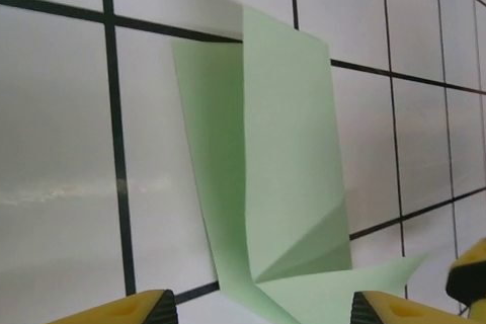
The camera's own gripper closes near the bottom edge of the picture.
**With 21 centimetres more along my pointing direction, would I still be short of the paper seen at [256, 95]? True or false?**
false

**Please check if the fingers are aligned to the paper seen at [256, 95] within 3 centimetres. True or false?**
true

